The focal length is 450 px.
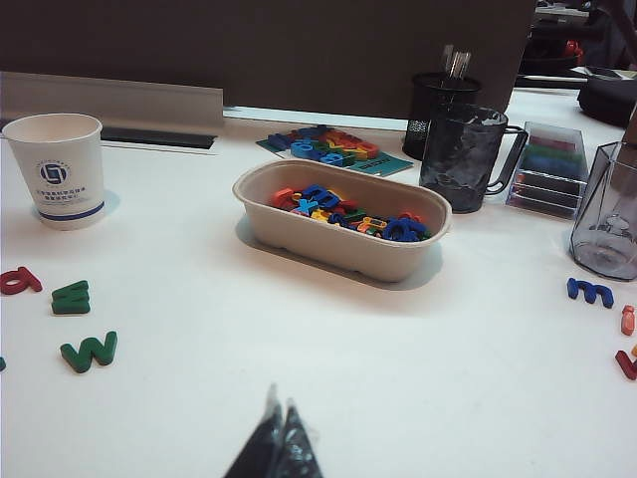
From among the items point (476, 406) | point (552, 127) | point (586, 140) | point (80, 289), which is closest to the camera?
point (476, 406)

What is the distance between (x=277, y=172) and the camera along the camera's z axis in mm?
448

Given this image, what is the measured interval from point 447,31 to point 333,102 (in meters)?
0.182

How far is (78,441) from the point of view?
0.236 meters

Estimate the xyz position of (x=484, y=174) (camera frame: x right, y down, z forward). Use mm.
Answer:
(165, -65, 468)

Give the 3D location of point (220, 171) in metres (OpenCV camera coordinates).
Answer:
(-0.123, -0.078, 0.534)

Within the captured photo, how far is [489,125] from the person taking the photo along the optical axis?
0.436 meters

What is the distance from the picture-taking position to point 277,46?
637 millimetres

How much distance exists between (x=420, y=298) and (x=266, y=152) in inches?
12.70

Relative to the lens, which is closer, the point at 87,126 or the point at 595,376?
the point at 595,376

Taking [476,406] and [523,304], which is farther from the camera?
[523,304]

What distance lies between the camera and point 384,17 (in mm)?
612

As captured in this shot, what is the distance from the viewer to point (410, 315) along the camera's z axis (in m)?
0.340

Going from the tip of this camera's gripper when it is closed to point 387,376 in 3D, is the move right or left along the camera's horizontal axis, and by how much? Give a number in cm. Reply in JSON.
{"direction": "right", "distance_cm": 4.9}

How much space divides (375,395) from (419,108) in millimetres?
427

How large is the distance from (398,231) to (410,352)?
10.3 centimetres

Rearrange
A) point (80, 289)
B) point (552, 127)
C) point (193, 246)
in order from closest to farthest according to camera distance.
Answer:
point (80, 289), point (193, 246), point (552, 127)

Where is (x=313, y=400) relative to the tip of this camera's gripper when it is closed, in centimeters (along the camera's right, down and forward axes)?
(0.2, 5.9, 17.2)

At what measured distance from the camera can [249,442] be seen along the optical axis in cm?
24.0

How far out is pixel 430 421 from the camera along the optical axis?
0.262 metres

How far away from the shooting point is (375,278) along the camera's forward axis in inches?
14.60

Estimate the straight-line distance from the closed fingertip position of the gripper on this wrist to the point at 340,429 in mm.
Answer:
173

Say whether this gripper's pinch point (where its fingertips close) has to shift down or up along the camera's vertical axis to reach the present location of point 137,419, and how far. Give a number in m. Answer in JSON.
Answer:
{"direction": "down", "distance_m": 0.063}

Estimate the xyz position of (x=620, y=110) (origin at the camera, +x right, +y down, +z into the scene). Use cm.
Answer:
(52.6, -22.6, 80.6)

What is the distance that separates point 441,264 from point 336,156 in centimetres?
22.9

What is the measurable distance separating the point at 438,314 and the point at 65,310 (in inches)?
10.50
